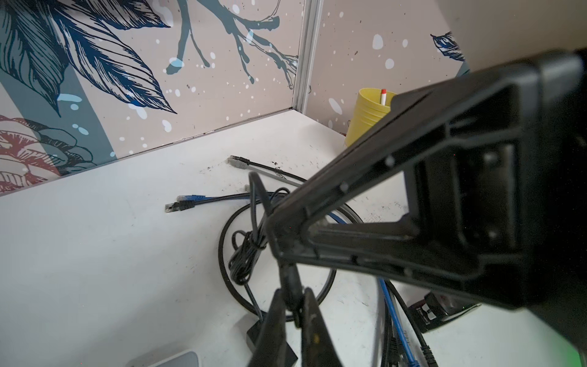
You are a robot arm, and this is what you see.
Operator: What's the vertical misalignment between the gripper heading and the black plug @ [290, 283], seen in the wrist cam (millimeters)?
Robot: 13 millimeters up
